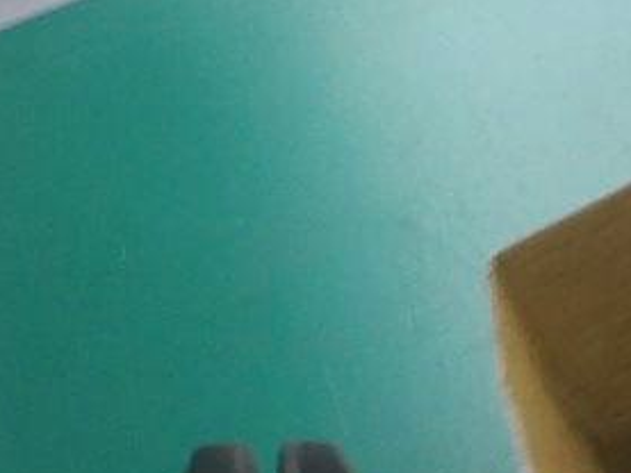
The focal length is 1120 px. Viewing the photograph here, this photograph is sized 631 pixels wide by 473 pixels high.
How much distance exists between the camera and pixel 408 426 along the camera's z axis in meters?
0.451

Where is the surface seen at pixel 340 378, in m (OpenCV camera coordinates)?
(0.010, 0.060, 0.473)

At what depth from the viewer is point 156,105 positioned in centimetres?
60.1

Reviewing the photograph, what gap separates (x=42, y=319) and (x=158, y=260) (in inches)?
2.52

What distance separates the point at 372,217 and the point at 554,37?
0.407 ft

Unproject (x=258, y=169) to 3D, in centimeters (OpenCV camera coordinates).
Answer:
(-2.8, -3.3, 55.2)

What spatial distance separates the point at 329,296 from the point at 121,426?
108mm

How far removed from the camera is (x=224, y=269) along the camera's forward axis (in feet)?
1.723

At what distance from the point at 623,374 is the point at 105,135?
1.178ft

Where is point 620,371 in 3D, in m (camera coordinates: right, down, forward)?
(0.083, 0.037, 0.314)

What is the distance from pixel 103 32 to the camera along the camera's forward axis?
65.0 cm

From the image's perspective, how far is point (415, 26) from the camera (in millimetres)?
571

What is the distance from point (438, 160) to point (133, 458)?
19.2 cm

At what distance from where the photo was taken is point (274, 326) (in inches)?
19.63

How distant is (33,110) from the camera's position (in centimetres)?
63.2

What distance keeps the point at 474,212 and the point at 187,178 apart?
15.1 centimetres

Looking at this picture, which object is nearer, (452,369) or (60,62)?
(452,369)

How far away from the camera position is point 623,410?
1.074 feet

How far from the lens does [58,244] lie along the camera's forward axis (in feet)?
1.862
